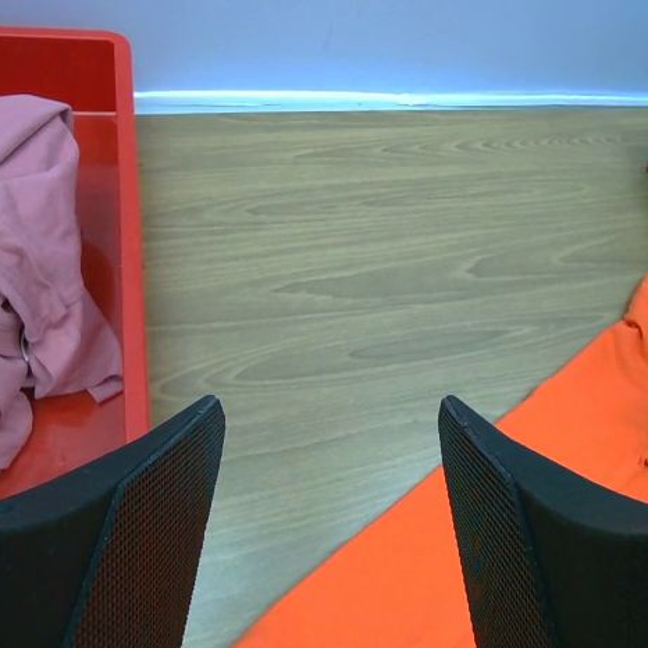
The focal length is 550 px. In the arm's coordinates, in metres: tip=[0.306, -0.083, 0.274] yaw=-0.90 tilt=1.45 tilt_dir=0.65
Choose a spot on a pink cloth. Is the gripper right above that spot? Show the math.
Pink cloth: at (3, 319)
Spot straight below the gripper: (271, 572)
Offset right in the picture: about -0.180 m
Offset up in the picture: about 0.126 m
Picture right, in the arm's axes = (cos(yaw), sin(yaw)) = (cos(-0.90), sin(-0.90)) = (0.622, -0.783)
Picture up, in the arm's axes = (-sin(yaw), cos(yaw)) = (0.783, 0.622)
Move = offset right * picture right + offset up * picture up = -0.180 * (0.622, -0.783) + 0.126 * (0.783, 0.622) = (-0.013, 0.219) m
Target = tip + move = (0.306, -0.083) + (-0.013, 0.219) = (0.293, 0.136) m
Distance to move = sqrt((-0.013)^2 + 0.219^2) = 0.219 m
Lined up (within 0.02 m)? 0.219 >= 0.02, so no
